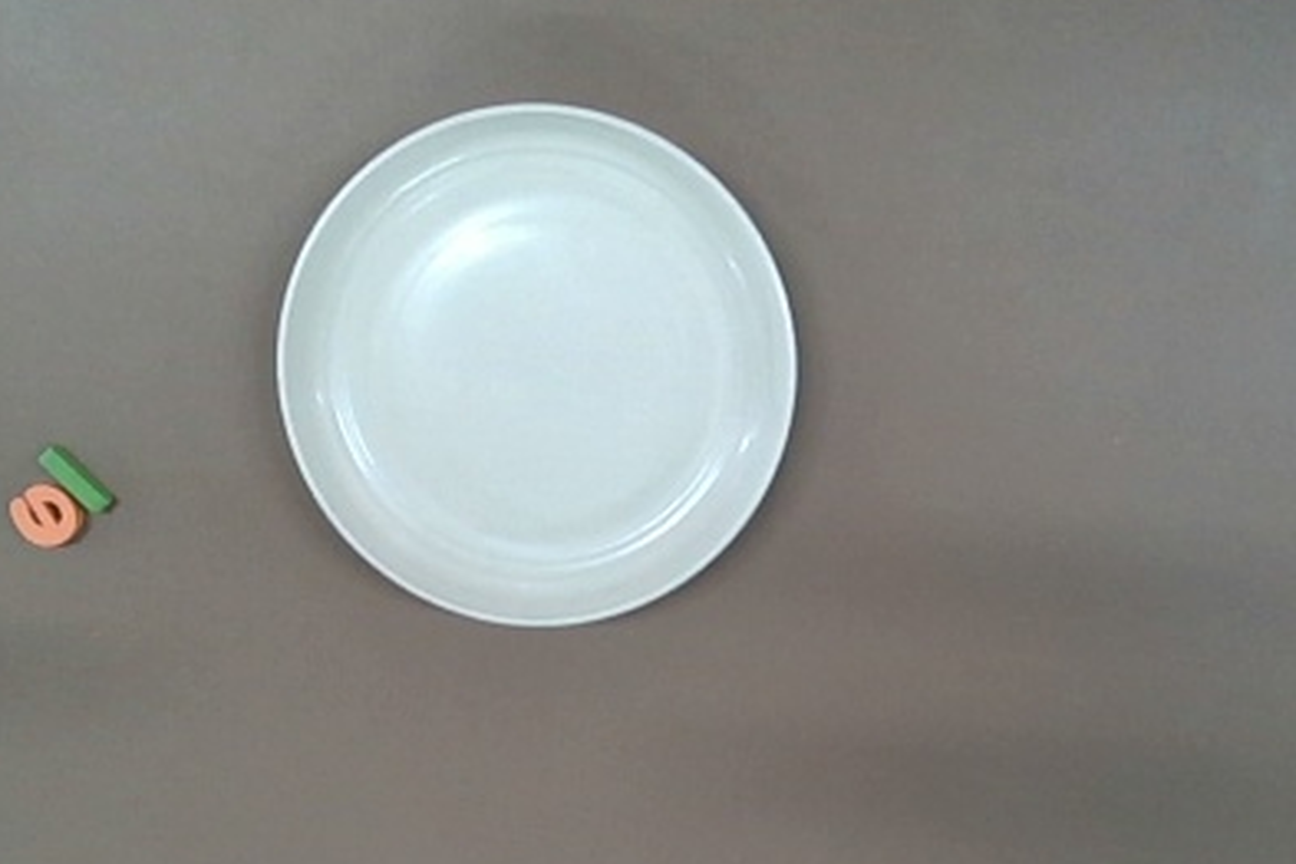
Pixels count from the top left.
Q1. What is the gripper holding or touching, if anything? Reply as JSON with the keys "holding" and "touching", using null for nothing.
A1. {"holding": null, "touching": null}

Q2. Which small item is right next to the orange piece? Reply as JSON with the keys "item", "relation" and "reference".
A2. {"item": "green stick-shaped piece", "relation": "next to", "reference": "orange piece"}

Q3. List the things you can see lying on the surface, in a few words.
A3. White plate, green stick-shaped piece, orange curved piece

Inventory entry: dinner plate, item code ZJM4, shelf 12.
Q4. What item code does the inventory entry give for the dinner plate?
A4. ZJM4

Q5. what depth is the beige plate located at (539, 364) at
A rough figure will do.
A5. about 51 cm

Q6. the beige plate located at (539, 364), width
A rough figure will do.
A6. about 20 cm

